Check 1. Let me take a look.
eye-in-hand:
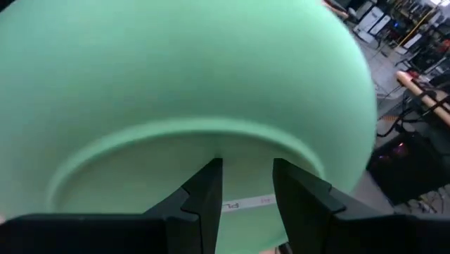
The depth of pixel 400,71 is 1.9 m.
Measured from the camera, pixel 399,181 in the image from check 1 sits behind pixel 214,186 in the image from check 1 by 1.9 m.
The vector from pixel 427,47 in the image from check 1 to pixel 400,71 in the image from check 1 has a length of 3.2 m.
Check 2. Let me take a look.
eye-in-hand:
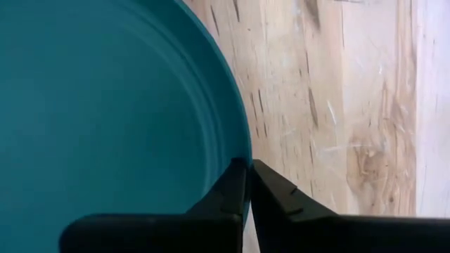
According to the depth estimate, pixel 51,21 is 0.1 m from the camera.
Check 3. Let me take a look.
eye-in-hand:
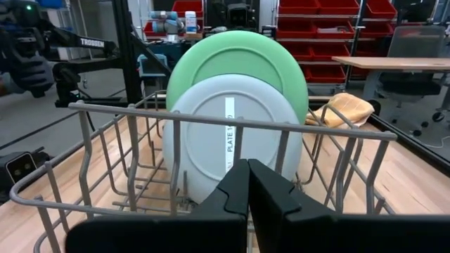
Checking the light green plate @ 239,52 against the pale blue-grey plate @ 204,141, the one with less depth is the pale blue-grey plate.
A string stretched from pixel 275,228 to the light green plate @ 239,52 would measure 0.3 m.
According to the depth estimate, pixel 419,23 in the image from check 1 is 3.9 m from the camera.
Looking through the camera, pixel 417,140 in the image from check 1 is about 1.9 m away.
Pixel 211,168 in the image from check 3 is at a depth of 0.3 m.
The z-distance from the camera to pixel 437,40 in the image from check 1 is 3.9 m.
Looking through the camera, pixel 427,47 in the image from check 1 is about 4.0 m away.
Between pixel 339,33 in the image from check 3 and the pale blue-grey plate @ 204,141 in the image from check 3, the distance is 3.8 m.
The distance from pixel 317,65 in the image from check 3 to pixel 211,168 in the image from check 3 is 3.7 m.
